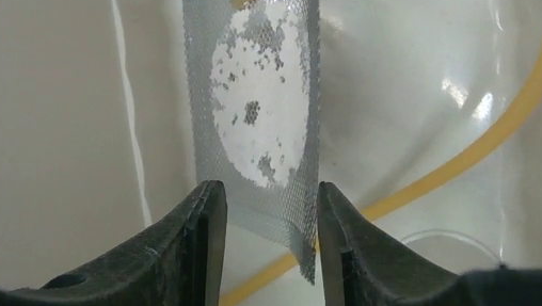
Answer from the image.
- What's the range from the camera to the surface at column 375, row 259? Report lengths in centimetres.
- Roughly 8.2 centimetres.
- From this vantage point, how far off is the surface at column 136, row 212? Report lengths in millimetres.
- Roughly 218 millimetres.
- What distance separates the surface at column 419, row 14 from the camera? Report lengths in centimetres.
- Roughly 21.0 centimetres.
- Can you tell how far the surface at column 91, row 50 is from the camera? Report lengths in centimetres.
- Roughly 19.5 centimetres.
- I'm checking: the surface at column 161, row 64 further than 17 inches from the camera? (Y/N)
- N.
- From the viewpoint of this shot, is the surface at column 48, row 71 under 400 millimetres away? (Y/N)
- Y.
